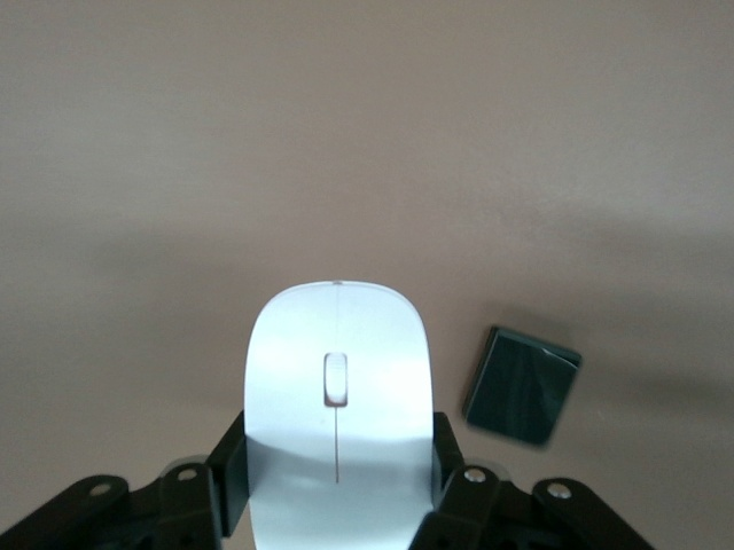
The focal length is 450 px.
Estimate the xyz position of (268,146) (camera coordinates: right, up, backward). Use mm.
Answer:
(-79, 104, -343)

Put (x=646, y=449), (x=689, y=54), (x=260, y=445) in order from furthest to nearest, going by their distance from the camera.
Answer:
(x=646, y=449), (x=689, y=54), (x=260, y=445)

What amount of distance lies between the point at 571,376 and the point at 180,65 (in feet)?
1.272

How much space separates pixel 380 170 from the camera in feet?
1.128

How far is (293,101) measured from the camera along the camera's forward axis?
339mm

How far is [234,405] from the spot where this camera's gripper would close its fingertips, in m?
0.233

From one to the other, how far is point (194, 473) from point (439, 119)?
0.985 ft

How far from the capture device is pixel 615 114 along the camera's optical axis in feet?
1.102

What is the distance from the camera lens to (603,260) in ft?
1.147

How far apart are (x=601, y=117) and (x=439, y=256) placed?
0.162 metres

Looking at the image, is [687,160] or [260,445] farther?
[687,160]

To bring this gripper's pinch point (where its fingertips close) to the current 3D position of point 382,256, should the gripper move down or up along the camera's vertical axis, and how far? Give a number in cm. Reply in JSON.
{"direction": "up", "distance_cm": 8.1}

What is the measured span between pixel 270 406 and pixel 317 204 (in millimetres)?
236

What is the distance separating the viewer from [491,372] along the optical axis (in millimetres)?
351

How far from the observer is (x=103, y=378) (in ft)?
1.210

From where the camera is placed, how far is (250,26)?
0.333 meters

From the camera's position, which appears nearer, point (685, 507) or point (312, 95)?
point (312, 95)

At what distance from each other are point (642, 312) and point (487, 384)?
138mm

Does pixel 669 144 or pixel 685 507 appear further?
pixel 685 507

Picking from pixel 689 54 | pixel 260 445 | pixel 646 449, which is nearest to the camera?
pixel 260 445

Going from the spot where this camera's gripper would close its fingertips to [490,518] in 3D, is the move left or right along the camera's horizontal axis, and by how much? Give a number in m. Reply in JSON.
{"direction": "right", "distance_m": 0.037}

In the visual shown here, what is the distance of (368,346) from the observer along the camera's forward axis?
0.437 ft

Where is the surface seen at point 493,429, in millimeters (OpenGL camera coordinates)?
(99, -121, -358)

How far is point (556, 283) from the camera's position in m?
0.352

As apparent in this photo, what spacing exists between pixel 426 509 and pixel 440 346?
0.230 meters

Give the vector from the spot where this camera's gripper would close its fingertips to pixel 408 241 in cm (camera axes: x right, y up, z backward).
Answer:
(4.0, 9.3, -18.6)

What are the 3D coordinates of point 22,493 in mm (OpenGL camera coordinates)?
(-301, -185, -383)
